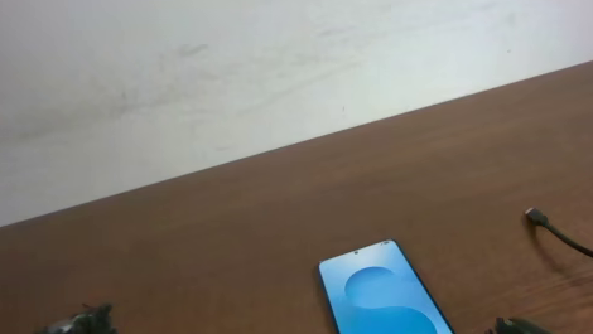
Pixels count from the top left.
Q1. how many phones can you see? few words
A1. Just one phone

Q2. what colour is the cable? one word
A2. Black

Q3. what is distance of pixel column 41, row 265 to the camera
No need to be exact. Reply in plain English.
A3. Looks like 50 cm.

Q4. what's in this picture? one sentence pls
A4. A phone lies on a brown wooden surface against a pale wall, with the end of a dark cable to its right and parts of dark objects at the bottom edge.

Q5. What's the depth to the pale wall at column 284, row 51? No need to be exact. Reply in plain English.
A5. Close to 58 cm.

